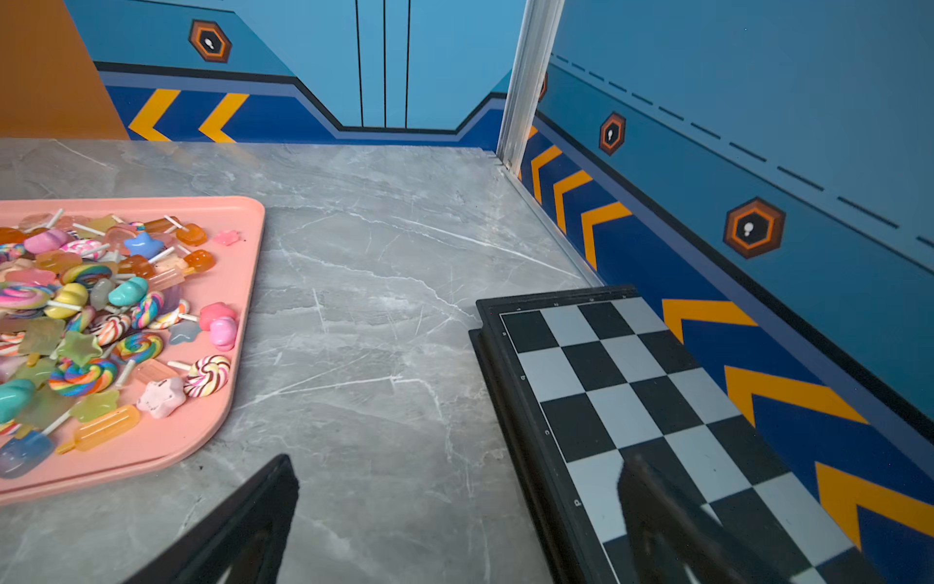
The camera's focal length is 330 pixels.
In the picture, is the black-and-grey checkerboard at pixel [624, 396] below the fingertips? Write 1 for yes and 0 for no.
0
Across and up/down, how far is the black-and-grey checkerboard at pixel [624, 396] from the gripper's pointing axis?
right 0.113 m and down 0.075 m
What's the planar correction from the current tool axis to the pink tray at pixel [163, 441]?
left 0.177 m and down 0.078 m
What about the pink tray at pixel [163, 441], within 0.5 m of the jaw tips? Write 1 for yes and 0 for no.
1
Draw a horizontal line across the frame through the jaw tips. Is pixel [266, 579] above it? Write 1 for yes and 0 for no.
0
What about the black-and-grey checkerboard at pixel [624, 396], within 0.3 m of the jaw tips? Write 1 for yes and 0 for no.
1
